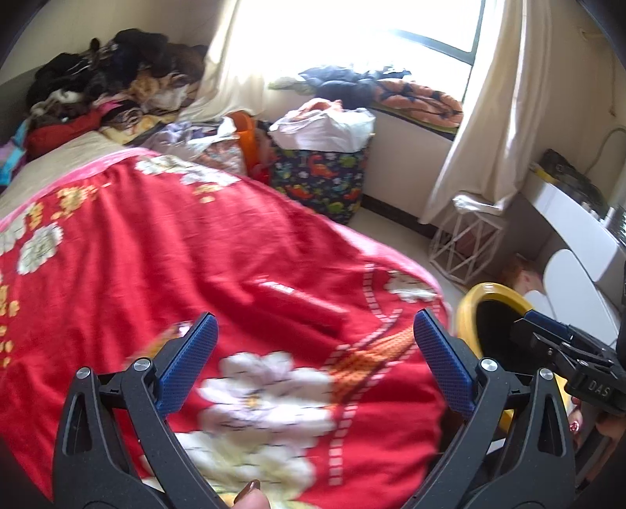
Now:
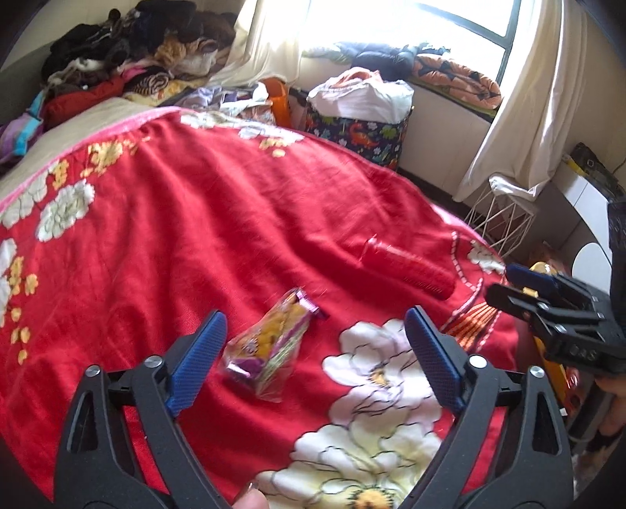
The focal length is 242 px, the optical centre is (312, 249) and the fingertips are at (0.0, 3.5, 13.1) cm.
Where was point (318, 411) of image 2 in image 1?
[189, 418]
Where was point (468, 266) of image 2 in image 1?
[384, 297]
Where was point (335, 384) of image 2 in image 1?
[202, 399]
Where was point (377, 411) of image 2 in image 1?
[236, 427]
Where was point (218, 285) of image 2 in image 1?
[129, 317]
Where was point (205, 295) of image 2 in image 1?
[120, 324]
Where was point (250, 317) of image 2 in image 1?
[150, 343]
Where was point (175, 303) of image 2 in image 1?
[101, 328]
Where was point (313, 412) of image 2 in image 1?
[186, 419]
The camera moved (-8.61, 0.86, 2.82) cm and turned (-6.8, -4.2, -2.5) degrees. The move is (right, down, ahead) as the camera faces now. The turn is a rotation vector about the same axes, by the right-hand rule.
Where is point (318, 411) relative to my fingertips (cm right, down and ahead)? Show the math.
Same point in image 1: (189, 418)
Lens distortion: too large to triangulate
Depth by eye ~ 11.6 cm
Right of the camera ~ 0.3 cm
Down from the camera ~ 9.3 cm
From the fingertips = (right, down, depth) - fingertips = (0.3, 9.3, 11.6) - (0.0, 3.5, 13.1) = (0.3, 5.8, -1.5) cm
Would closing now pinch that exact spot? no
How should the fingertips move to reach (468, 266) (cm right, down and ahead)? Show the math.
Same point in image 1: (384, 297)
Lens distortion: too large to triangulate
Depth by eye ~ 25.5 cm
Right of the camera ~ 19.4 cm
Down from the camera ~ 2.2 cm
From the fingertips = (right, down, depth) - fingertips = (19.4, 2.2, 25.5) - (0.0, 3.5, 13.1) = (19.4, -1.3, 12.4) cm
Would closing now pinch that exact spot? no
